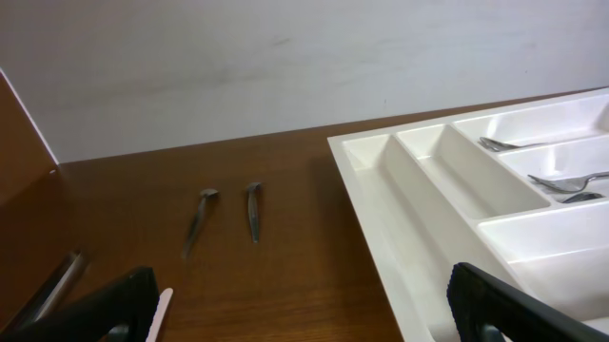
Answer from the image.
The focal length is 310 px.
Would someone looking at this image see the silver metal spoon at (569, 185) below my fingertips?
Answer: No.
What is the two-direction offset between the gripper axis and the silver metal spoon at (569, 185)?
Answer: Move the gripper 30.9 cm right and 10.0 cm down.
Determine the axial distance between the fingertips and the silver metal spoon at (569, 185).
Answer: About 24.5 cm, forward only.
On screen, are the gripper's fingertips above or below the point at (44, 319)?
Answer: In the camera image, the gripper's fingertips are above the point at (44, 319).
